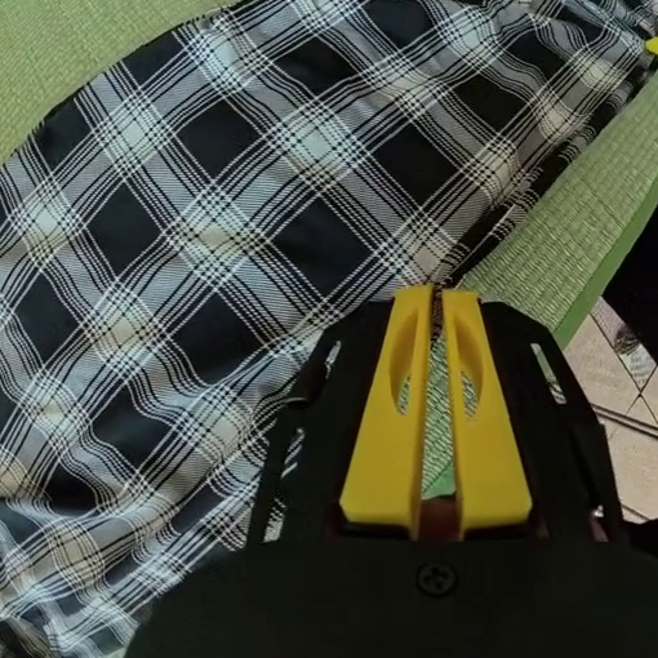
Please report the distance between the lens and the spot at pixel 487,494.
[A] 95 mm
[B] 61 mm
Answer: [B]
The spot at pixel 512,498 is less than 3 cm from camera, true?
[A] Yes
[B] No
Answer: [B]
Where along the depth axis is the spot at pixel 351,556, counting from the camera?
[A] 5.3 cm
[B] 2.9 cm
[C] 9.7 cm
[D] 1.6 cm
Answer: [A]
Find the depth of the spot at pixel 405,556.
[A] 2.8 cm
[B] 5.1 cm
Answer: [B]
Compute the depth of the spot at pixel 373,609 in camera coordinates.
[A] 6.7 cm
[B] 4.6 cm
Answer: [B]
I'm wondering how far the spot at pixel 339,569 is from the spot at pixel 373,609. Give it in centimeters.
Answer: 0.8 cm
